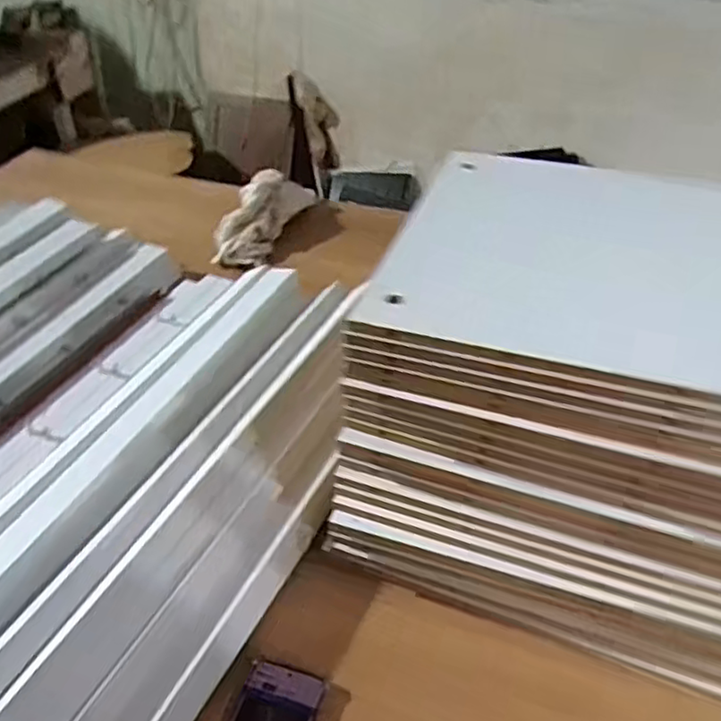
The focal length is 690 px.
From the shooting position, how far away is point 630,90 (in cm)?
243.5

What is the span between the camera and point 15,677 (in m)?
0.570

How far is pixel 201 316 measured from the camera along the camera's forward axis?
3.338ft

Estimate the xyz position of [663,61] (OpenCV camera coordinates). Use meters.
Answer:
(1.038, -1.025, 2.349)

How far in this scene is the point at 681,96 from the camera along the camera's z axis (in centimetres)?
241.0

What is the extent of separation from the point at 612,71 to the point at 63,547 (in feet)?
7.914

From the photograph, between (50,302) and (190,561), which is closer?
(190,561)

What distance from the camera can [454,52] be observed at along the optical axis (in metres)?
2.502

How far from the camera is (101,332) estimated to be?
1.067m

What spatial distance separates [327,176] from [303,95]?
1.080ft

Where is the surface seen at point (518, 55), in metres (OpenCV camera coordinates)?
(0.555, -1.074, 2.410)

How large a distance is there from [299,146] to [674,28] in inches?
55.58

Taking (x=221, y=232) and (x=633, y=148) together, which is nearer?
(x=221, y=232)

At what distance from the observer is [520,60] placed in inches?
95.66

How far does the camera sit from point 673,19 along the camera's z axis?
2260 millimetres

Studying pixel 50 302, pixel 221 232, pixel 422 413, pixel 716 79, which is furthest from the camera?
pixel 716 79

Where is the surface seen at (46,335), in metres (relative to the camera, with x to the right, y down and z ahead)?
(-0.468, -0.038, 1.023)

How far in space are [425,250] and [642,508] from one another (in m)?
0.390

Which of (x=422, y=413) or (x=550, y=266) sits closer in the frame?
(x=422, y=413)

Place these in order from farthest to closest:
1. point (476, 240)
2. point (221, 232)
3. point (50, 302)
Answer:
point (221, 232) > point (50, 302) > point (476, 240)

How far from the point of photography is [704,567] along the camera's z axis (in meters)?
0.621

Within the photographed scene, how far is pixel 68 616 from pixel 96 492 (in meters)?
0.148

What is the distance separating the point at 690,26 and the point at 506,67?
60.1cm
